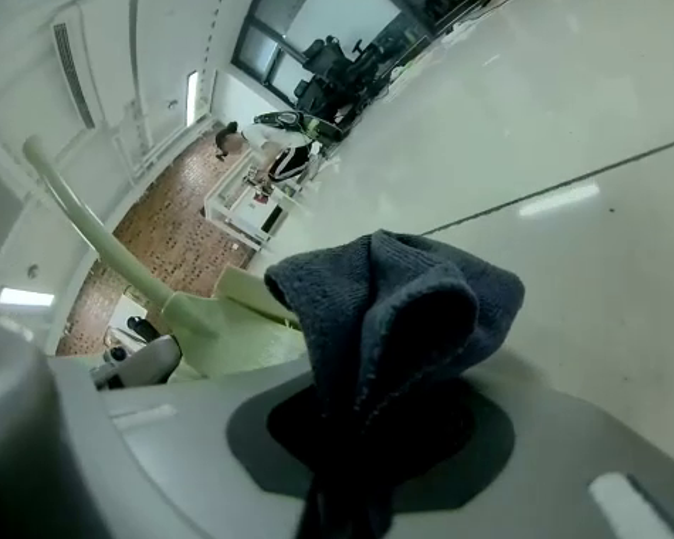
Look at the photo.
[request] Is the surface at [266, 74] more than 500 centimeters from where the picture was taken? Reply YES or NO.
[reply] NO
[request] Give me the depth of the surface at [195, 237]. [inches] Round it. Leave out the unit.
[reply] 144
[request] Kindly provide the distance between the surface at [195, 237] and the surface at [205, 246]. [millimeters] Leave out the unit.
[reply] 240
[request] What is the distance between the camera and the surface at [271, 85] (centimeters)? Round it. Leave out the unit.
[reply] 309
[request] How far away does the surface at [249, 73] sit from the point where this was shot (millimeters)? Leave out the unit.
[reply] 2984
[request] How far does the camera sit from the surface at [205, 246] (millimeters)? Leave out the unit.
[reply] 3732
